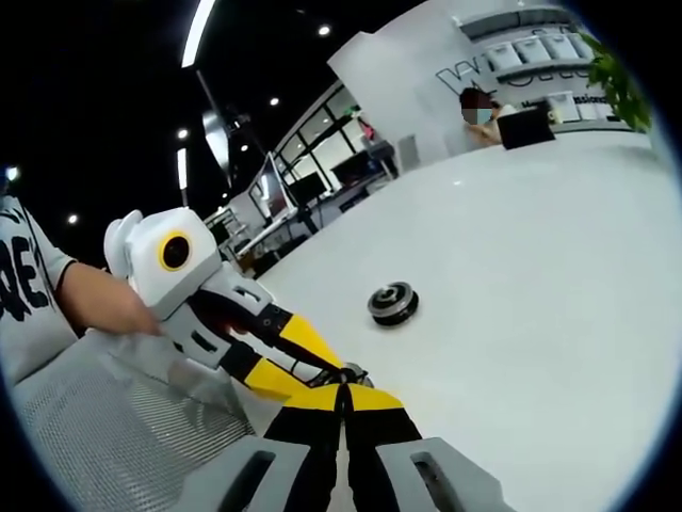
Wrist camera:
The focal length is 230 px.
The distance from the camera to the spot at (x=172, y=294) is 12.9 cm.
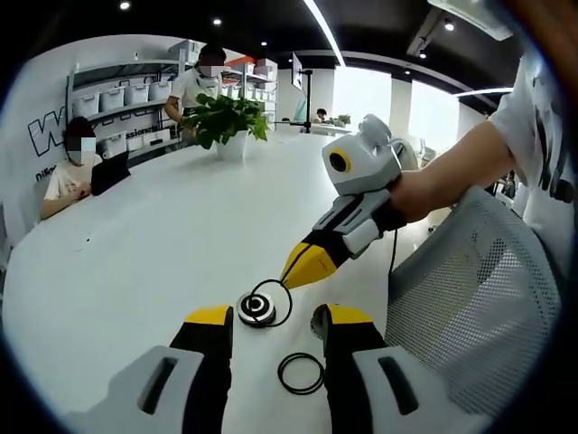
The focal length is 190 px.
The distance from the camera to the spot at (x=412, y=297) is 20.6 cm.
